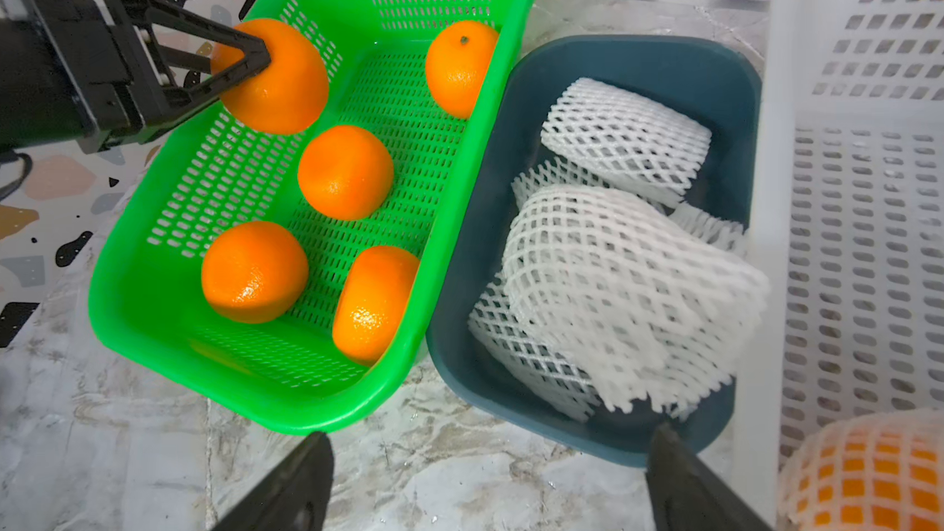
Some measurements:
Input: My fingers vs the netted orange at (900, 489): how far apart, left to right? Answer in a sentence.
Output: Measured left/right from the fingertips, the netted orange at (900, 489) sits 15 cm to the right.
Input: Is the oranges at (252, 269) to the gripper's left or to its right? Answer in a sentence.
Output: From the hand's current position, the oranges at (252, 269) is to the left.
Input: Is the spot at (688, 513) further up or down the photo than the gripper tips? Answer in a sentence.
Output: In the photo, the spot at (688, 513) appears further down.
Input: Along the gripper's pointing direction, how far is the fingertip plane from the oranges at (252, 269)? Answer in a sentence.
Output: Along where the gripper points, the separation between its tips and the oranges at (252, 269) is 17 cm.
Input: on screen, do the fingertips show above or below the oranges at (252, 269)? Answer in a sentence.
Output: In the picture, the fingertips are below the oranges at (252, 269).
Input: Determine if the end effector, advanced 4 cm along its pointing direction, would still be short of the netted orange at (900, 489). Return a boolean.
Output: false
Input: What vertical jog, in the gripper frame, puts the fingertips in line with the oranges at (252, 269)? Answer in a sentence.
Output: The TCP, moving up or down in the gripper's frame to center on the oranges at (252, 269), needs to go 6 cm down.
